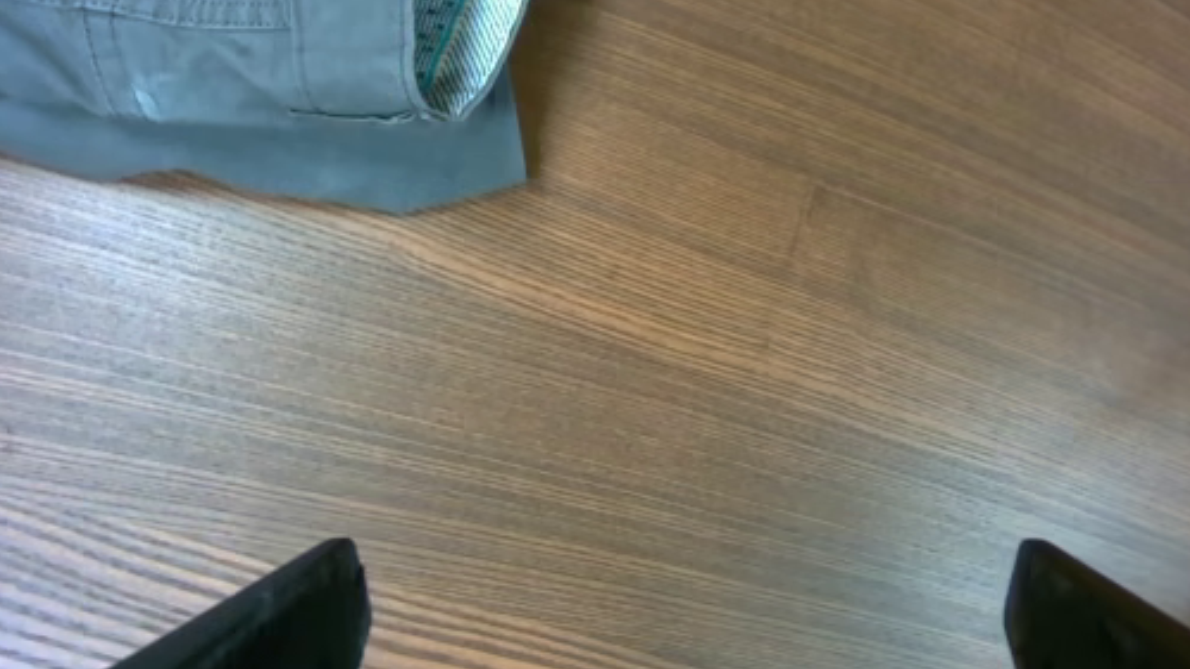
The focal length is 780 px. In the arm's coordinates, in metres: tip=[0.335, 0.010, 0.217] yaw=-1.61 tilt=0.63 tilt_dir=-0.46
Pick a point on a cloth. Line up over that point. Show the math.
Cloth: pixel (177, 13)
Going straight down, the gripper lands at: (530, 449)
Gap right in the picture ≈ -0.116 m
Gap up in the picture ≈ 0.137 m
Picture right, in the arm's axes = (cos(yaw), sin(yaw)) = (cos(-1.61), sin(-1.61)) = (-0.039, -0.999)
Picture up, in the arm's axes = (-sin(yaw), cos(yaw)) = (0.999, -0.039)
Move = gap right × picture right + gap up × picture up = -0.116 × (-0.039, -0.999) + 0.137 × (0.999, -0.039) = (0.141, 0.111) m
Goal = tip + move = (0.335, 0.010) + (0.141, 0.111) = (0.476, 0.121) m
Distance to move = √(0.141² + 0.111²) = 0.179 m
Already lined up (within 0.02 m)? 0.179 ≥ 0.02, so no
